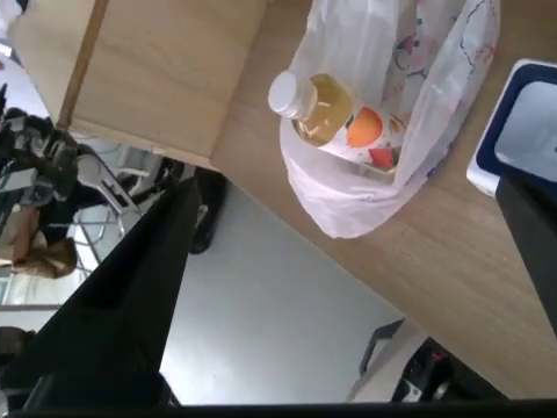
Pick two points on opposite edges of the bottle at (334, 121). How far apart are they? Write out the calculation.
True size ≈ 6.1 cm
Opposite edges: (318, 148), (352, 94)
Size in pixels = √((352 − 318)² + (148 − 94)²) = 64 px
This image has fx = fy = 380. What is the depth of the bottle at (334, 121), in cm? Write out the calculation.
Distance from the camera = focal length × true size / size in pixels = 380 × 6.1 / 64 = 36.2 cm
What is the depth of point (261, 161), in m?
0.615
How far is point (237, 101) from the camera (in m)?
0.718
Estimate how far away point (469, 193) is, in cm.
36.7
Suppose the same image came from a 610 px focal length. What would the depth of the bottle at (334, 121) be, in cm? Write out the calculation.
Distance from the camera = focal length × true size / size in pixels = 610 × 6.1 / 64 = 58.1 cm
